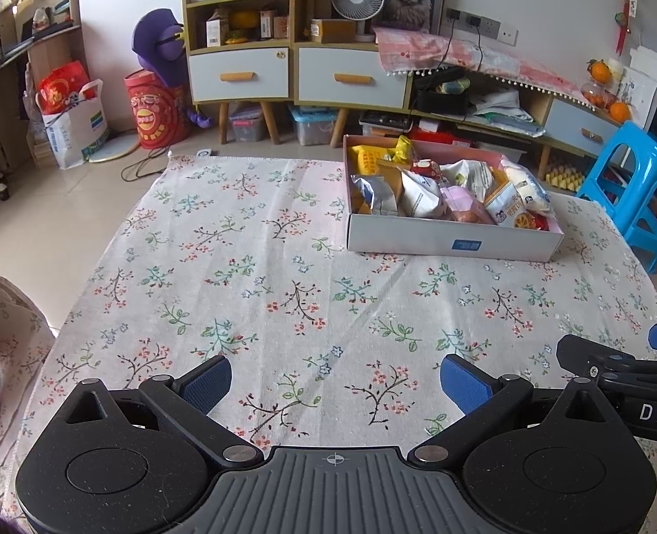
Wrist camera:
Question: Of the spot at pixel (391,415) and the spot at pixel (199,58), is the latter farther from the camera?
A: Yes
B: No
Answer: A

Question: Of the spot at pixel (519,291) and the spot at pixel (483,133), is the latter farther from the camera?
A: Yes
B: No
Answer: A

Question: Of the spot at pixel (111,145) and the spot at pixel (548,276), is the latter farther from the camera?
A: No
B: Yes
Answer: A

